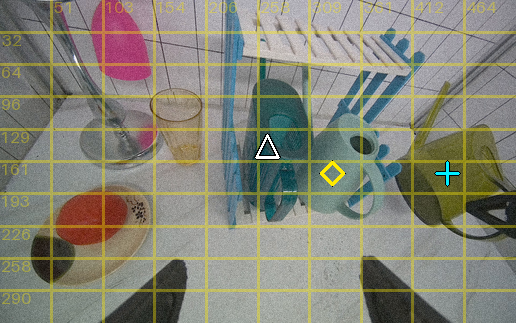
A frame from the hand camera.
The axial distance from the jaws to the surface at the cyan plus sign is 0.22 meters.
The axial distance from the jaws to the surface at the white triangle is 0.16 meters.
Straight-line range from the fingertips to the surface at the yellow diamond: 0.26 meters.
